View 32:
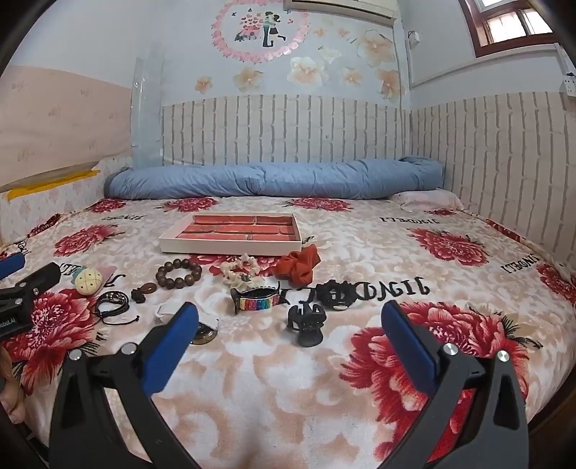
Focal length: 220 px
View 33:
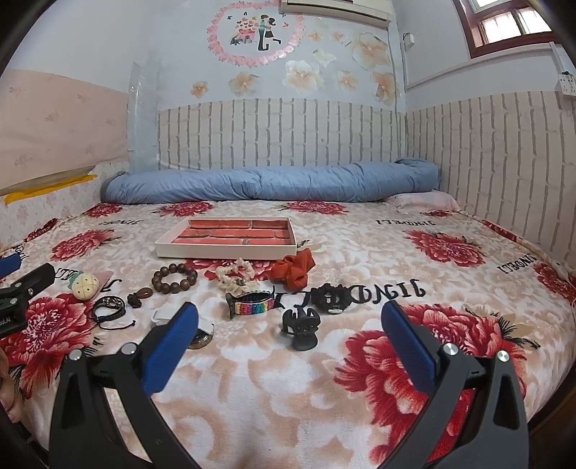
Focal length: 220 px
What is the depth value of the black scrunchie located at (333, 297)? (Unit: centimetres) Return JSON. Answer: {"value_cm": 33}
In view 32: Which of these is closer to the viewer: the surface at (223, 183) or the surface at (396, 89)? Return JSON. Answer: {"value": "surface at (223, 183)"}
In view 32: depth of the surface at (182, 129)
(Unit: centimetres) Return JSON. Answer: {"value_cm": 131}
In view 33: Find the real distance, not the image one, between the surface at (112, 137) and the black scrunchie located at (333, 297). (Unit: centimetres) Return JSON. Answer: {"value_cm": 161}
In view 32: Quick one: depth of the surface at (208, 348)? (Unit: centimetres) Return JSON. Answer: {"value_cm": 22}
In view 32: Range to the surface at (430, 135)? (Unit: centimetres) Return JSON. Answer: {"value_cm": 112}
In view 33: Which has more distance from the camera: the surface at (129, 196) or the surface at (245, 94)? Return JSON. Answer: {"value": "surface at (245, 94)"}
